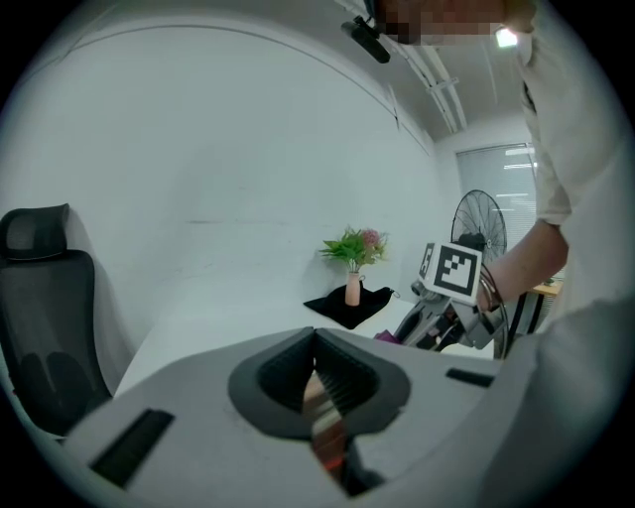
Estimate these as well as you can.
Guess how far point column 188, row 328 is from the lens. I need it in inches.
Its depth is about 12.8in.
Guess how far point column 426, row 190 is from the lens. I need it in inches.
Its depth is about 52.9in.
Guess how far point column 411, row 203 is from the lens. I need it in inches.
Its depth is about 43.6in.
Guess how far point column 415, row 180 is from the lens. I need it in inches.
Its depth is about 45.9in.
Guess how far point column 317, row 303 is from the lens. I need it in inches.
Its depth is about 22.2in.
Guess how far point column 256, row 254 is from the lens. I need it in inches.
Its depth is about 18.7in.
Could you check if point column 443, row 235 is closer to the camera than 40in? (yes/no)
No.
